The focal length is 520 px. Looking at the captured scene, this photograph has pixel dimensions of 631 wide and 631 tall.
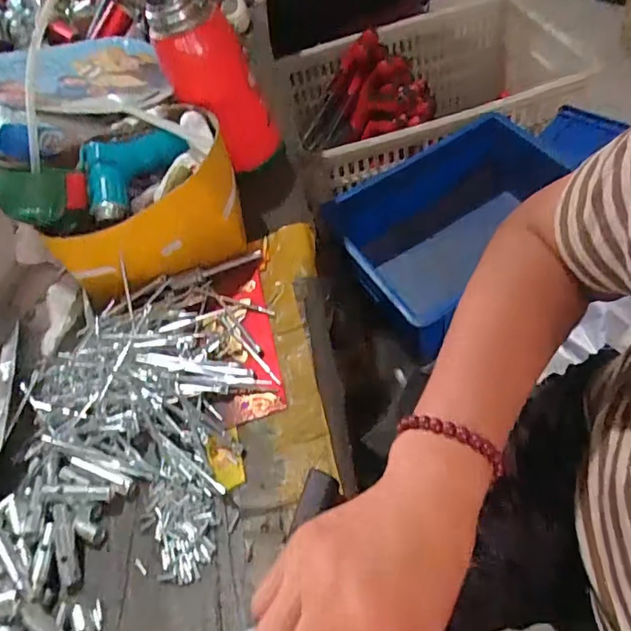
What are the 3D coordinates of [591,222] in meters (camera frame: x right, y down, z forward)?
(0.171, -0.058, 0.309)

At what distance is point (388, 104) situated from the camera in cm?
126.8

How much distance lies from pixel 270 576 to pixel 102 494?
165 millimetres

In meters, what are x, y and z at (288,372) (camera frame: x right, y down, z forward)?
(-0.020, 0.045, 0.412)

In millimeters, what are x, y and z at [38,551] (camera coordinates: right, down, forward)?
(-186, 158, 366)

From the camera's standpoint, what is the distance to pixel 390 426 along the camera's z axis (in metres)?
0.983

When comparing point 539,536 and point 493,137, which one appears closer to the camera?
point 539,536

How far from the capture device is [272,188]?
23.81 inches

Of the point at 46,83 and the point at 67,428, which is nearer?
the point at 67,428

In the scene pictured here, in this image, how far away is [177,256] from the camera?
0.476 metres

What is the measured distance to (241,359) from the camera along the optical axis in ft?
1.404

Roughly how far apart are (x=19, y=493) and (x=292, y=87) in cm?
136.9

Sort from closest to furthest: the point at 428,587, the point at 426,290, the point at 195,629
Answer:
the point at 428,587 < the point at 195,629 < the point at 426,290

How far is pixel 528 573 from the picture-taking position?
41.1 centimetres

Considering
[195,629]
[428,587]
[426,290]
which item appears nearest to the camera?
[428,587]

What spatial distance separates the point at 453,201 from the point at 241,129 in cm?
73.6

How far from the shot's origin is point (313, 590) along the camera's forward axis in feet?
0.814

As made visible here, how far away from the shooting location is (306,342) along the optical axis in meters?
0.423

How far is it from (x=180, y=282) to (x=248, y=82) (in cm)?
20.9

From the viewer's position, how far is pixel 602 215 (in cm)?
30.2

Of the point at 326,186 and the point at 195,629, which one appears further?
the point at 326,186

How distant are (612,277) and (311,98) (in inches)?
55.99

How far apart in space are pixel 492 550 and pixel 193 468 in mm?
238
